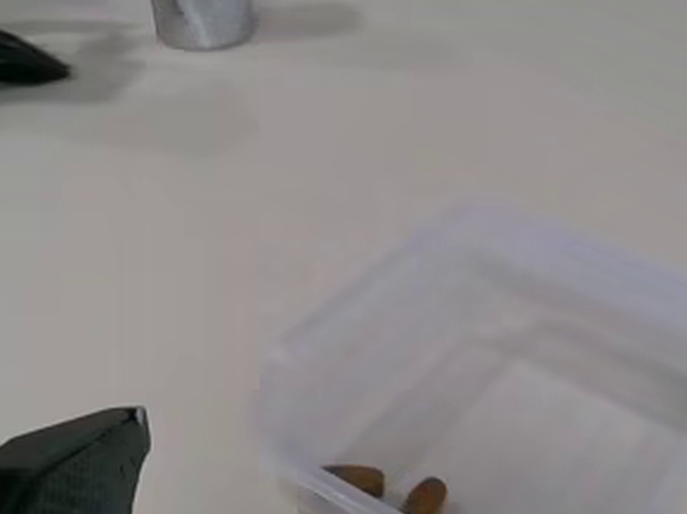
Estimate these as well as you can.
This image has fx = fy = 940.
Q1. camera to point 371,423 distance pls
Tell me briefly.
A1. The distance between the lens and point 371,423 is 27.9 cm.

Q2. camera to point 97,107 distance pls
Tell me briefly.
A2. The distance between the lens and point 97,107 is 45.6 cm.

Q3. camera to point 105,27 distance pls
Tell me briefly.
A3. The distance between the lens and point 105,27 is 54.2 cm.

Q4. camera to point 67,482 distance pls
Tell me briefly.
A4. The distance between the lens and point 67,482 is 8.0 cm.

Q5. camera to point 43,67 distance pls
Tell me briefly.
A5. The distance between the lens and point 43,67 is 47.2 cm.

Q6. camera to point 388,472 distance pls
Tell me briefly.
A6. The distance between the lens and point 388,472 is 25.8 cm.

